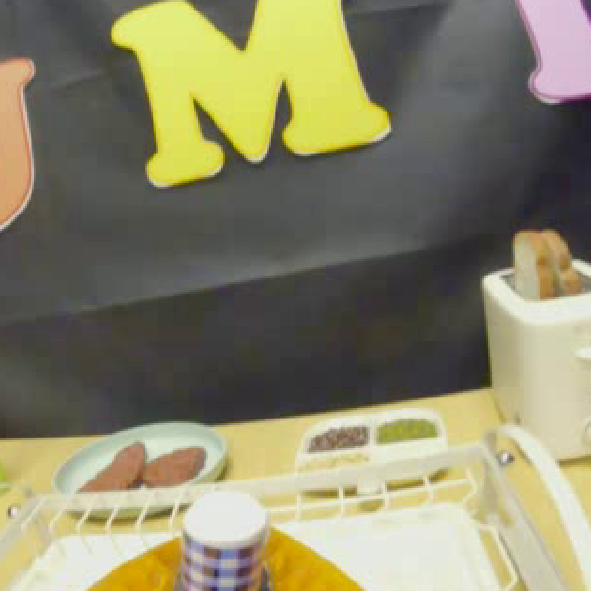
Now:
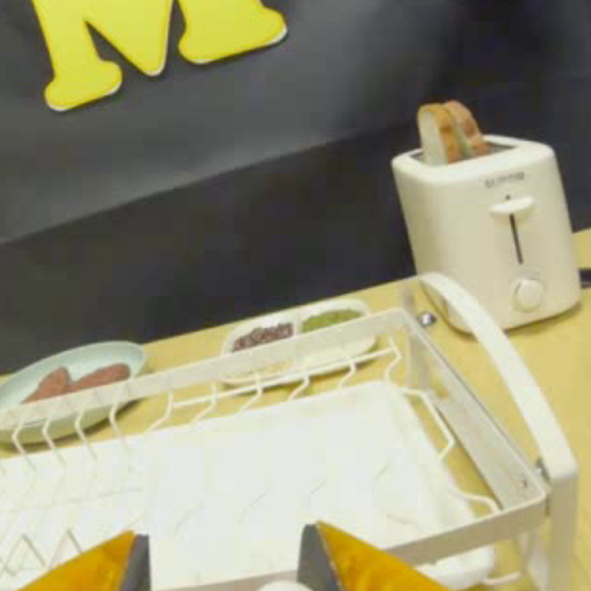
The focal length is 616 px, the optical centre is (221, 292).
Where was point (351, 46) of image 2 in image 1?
[452, 151]
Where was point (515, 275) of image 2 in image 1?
[588, 413]
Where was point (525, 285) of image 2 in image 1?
out of view
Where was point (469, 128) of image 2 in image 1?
[564, 260]
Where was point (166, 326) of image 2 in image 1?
[244, 409]
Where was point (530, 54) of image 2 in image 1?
out of view
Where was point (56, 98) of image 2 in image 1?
[157, 173]
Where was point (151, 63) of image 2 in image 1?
[254, 150]
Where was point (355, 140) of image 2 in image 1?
[447, 248]
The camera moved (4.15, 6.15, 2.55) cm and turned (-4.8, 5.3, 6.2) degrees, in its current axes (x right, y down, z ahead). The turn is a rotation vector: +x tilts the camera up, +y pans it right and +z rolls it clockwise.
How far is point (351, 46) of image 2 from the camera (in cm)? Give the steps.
Same point in image 1: (452, 151)
Lens distortion: too large to triangulate
Depth ≈ 75.0 cm
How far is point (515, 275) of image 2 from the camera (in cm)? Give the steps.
Same point in image 1: (588, 413)
Lens distortion: too large to triangulate
Depth ≈ 47.4 cm
